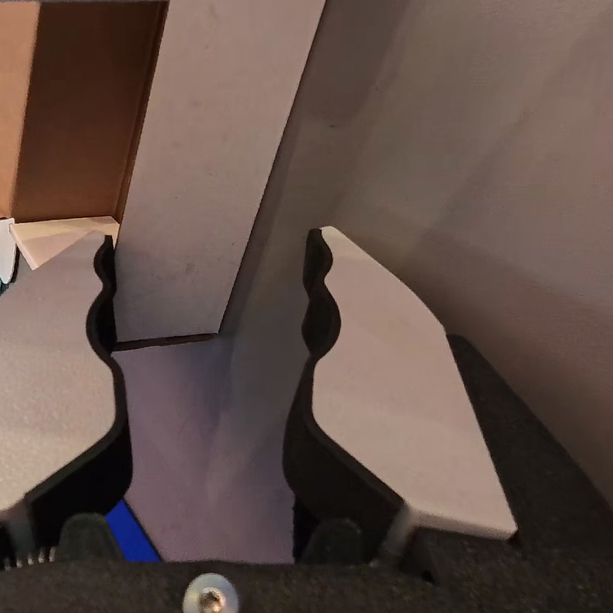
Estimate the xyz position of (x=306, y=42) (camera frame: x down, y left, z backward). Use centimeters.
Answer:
(-8.0, 0.1, -14.1)

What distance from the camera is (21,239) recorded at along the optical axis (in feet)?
0.61

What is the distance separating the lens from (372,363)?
0.292 feet

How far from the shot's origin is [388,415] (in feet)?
0.26

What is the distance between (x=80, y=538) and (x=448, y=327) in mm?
92

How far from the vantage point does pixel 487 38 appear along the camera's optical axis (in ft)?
0.37

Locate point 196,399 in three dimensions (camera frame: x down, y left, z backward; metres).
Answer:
(0.037, 0.047, -0.196)

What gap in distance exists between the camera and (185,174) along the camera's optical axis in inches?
5.31

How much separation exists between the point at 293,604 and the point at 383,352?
47 millimetres

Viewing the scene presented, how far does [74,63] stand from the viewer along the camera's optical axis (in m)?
0.19

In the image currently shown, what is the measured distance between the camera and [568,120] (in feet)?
0.34

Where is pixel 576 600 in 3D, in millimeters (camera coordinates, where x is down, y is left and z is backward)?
(32, -29, -63)

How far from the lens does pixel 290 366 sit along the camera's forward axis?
15.8 cm

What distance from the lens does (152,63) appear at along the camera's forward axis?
0.20 metres
